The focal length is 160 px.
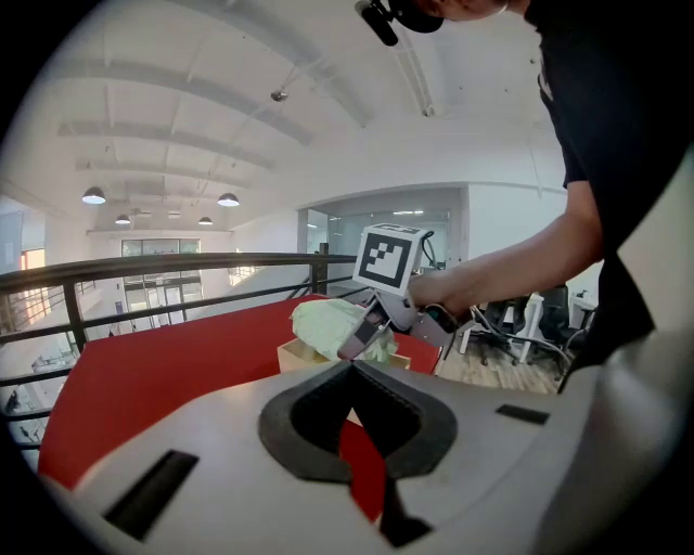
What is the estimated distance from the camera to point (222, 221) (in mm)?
5289

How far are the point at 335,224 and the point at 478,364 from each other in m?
5.261

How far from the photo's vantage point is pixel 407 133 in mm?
2147

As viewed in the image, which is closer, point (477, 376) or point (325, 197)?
point (477, 376)

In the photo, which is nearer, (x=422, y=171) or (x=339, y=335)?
(x=339, y=335)

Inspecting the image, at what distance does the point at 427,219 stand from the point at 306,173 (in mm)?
3315

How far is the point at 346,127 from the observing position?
2.736m

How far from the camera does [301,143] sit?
3.143 m

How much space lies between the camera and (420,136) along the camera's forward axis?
6.704 feet

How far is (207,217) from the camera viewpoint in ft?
15.512

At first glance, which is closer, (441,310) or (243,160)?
(441,310)

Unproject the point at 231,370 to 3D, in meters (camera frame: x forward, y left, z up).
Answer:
(0.305, 0.278, -0.219)

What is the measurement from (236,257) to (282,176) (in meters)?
4.220

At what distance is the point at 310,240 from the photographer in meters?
5.103

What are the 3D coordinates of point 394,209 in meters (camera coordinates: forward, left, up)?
(4.300, -1.256, 1.908)

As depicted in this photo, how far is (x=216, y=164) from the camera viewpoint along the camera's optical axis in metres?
3.236

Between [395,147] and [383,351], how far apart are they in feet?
10.481

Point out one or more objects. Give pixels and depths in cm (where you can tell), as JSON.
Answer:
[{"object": "container", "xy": [295, 356]}, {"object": "packet", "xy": [325, 325], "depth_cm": 26.6}]
